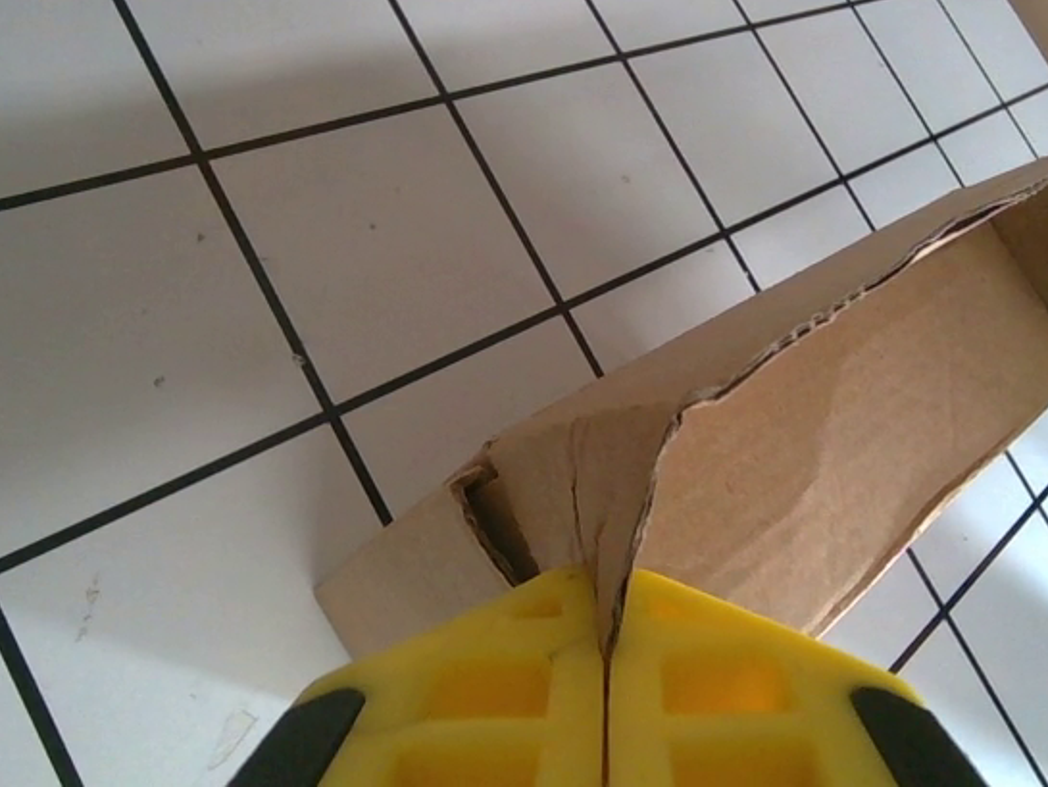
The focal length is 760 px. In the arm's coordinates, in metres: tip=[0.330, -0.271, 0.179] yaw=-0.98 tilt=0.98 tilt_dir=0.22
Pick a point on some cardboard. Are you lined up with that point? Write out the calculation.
Cardboard: pixel (841, 443)
Going straight down, the gripper lands at: (344, 641)
Offset right in the picture: about 0.065 m
Offset up in the picture: about 0.034 m
Picture right, in the arm's axes = (cos(yaw), sin(yaw)) = (cos(-0.98), sin(-0.98)) = (0.557, -0.830)
Picture up, in the arm's axes = (-sin(yaw), cos(yaw)) = (0.830, 0.557)
Move = offset right * picture right + offset up * picture up = 0.065 * (0.557, -0.830) + 0.034 * (0.830, 0.557) = (0.064, -0.035) m
New position = tip + move = (0.330, -0.271) + (0.064, -0.035) = (0.394, -0.306) m
Length of the move = sqrt(0.064^2 + (-0.035)^2) = 0.073 m
Lined up (within 0.02 m)? 0.073 >= 0.02, so no
